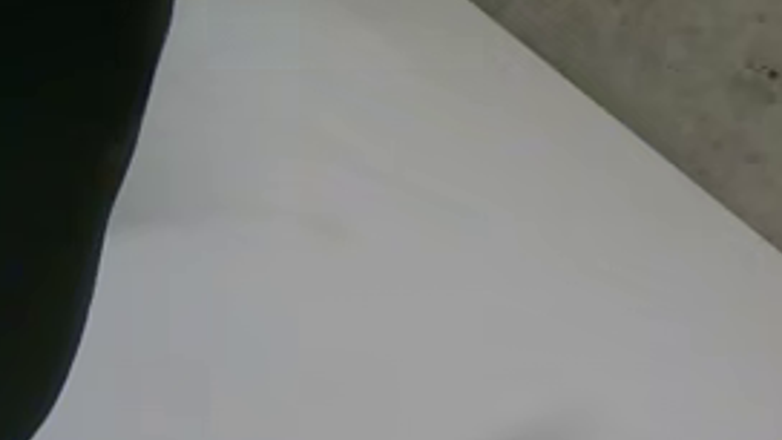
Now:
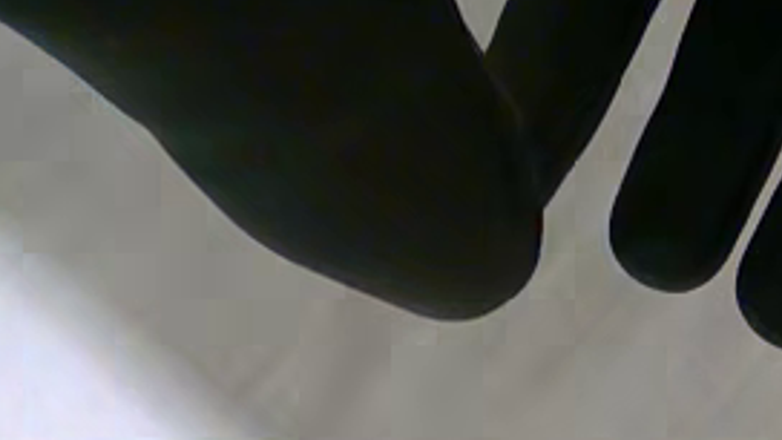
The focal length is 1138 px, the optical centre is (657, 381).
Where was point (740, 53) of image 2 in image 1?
moved
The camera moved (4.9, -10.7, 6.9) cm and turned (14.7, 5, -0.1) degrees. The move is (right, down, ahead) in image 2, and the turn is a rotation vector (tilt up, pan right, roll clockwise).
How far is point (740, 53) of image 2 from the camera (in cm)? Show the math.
Same point in image 1: it moved, so can't triangulate
Estimated depth ≈ 13.8 cm
